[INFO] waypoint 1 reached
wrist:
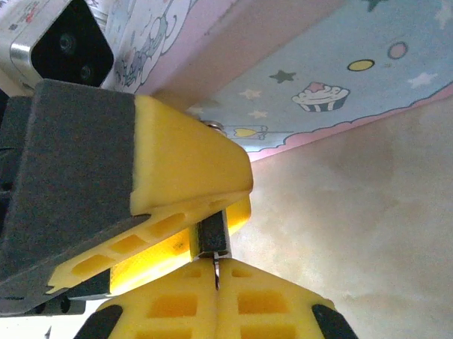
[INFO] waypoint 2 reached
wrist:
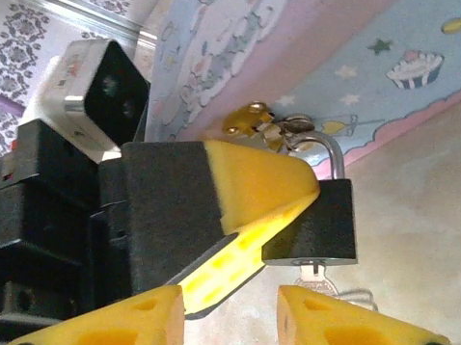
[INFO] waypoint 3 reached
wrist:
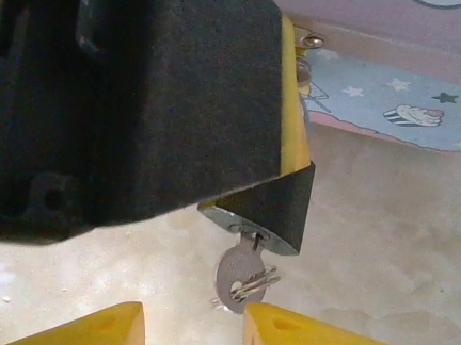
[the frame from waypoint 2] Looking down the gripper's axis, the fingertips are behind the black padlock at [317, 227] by 0.035 meters.
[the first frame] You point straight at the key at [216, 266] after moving 0.000 meters right and 0.009 meters up.
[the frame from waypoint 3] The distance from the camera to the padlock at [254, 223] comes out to 0.104 meters.
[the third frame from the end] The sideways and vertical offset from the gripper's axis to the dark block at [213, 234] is 0.001 meters left and 0.014 meters up.
